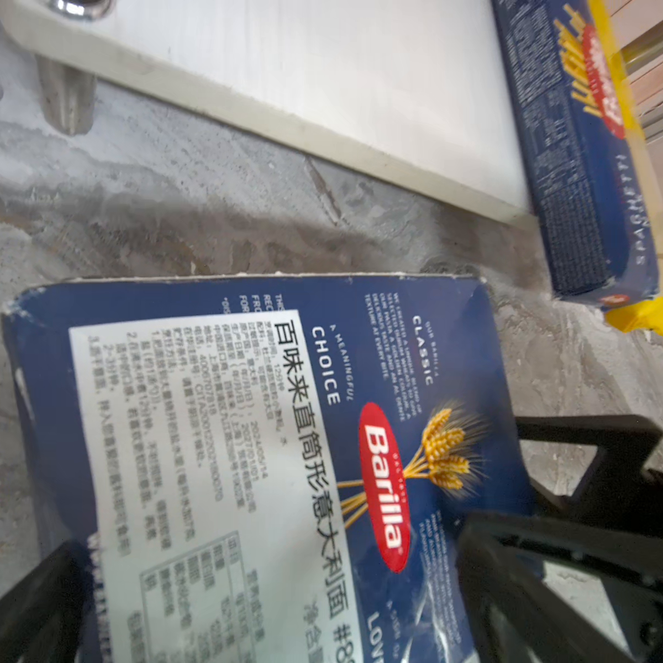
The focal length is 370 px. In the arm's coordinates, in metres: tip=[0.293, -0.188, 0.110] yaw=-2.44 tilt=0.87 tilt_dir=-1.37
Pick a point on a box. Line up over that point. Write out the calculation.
Box: at (272, 458)
Going straight down, the gripper lands at: (276, 548)
Offset right in the image ≈ -0.001 m
Offset up in the image ≈ 0.020 m
Image right, in the arm's axes = (cos(yaw), sin(yaw)) = (cos(-2.44), sin(-2.44)) = (-0.764, -0.645)
Image up, in the arm's axes = (-sin(yaw), cos(yaw)) = (0.645, -0.764)
Move = offset right × image right + offset up × image up = -0.001 × (-0.764, -0.645) + 0.020 × (0.645, -0.764) = (0.014, -0.015) m
New position = tip + move = (0.293, -0.188) + (0.014, -0.015) = (0.307, -0.203) m
Distance to move = √(0.014² + (-0.015)²) = 0.021 m
Lined up before moving (within 0.02 m)? 0.021 ≥ 0.02, so no
